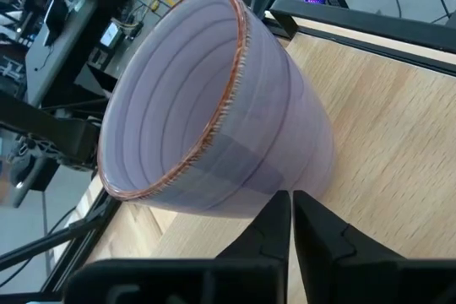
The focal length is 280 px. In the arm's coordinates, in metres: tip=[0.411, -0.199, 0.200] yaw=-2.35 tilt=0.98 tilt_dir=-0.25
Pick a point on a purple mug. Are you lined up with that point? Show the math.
Purple mug: at (216, 138)
Spot straight below the gripper: (351, 223)
Error right in the picture ≈ -0.001 m
Error up in the picture ≈ 0.011 m
Picture right, in the arm's axes = (cos(yaw), sin(yaw)) = (cos(-2.35), sin(-2.35)) = (-0.703, -0.711)
Picture up, in the arm's axes = (-sin(yaw), cos(yaw)) = (0.711, -0.703)
Move = error right × picture right + error up × picture up = -0.001 × (-0.703, -0.711) + 0.011 × (0.711, -0.703) = (0.009, -0.007) m
Goal = tip + move = (0.411, -0.199) + (0.009, -0.007) = (0.420, -0.206) m
Distance to move = √(0.009² + (-0.007)²) = 0.011 m
Lined up (within 0.02 m)? 0.011 < 0.02, so yes
